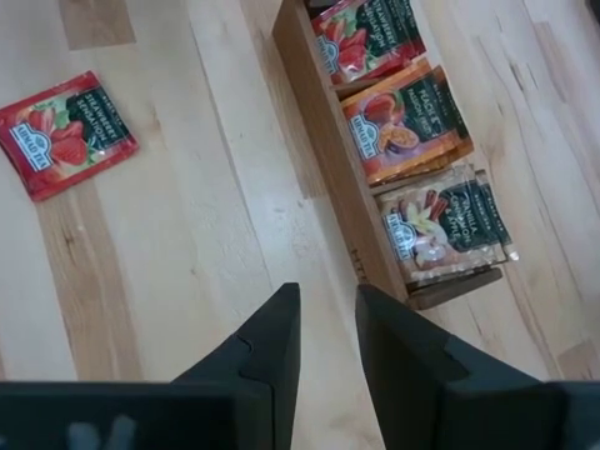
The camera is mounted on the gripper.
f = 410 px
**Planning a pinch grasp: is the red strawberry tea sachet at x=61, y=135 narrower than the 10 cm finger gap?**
Yes.

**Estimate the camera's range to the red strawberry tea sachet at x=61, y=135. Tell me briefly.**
The camera is 27 cm from the red strawberry tea sachet at x=61, y=135.

